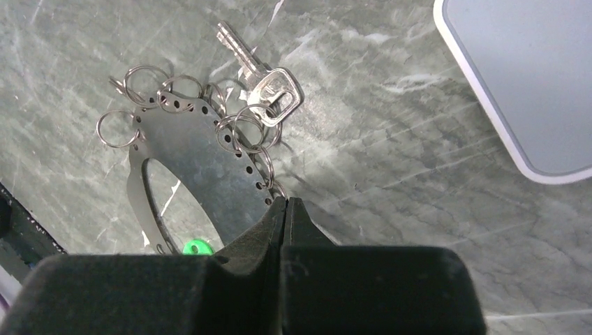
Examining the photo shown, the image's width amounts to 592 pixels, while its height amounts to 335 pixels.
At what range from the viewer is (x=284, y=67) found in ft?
0.441

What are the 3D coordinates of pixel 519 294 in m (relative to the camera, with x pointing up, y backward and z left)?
(-0.054, -0.126, -0.092)

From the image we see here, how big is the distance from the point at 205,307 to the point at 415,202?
0.115 m

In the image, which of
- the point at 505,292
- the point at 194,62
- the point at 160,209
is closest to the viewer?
the point at 505,292

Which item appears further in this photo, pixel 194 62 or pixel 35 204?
pixel 35 204

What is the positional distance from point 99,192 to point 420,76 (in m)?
0.234

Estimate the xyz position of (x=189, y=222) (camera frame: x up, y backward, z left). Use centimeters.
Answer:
(-3.6, -19.6, 7.3)

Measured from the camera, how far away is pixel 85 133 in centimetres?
20.9

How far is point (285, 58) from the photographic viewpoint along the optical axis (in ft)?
0.437

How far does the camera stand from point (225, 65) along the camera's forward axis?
146 millimetres

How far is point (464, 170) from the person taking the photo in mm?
119

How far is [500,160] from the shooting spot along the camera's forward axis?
112mm

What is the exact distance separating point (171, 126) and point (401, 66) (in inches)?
4.98

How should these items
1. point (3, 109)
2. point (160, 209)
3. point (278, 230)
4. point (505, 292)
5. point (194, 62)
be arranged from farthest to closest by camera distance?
point (3, 109) > point (160, 209) > point (194, 62) > point (505, 292) > point (278, 230)

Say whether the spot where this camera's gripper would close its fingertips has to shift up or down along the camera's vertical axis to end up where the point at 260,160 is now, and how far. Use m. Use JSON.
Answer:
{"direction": "up", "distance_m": 0.022}

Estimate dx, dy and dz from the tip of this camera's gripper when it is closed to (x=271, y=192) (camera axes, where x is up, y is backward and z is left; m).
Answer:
(0.004, -0.011, 0.010)

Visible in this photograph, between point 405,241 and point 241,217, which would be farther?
point 241,217

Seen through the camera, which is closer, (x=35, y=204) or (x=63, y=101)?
(x=63, y=101)

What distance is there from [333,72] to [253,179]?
0.068m

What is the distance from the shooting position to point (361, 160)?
135 millimetres

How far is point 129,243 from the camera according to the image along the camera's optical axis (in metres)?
0.233

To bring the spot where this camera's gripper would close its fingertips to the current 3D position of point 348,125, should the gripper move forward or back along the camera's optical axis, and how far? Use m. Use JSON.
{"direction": "back", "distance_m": 0.018}

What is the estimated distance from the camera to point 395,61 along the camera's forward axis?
11.6cm

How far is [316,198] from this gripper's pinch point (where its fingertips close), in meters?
0.014

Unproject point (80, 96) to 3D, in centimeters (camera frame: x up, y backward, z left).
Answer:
(4.6, -19.8, 14.6)

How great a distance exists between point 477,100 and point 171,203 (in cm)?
17.9

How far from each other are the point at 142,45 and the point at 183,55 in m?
0.028
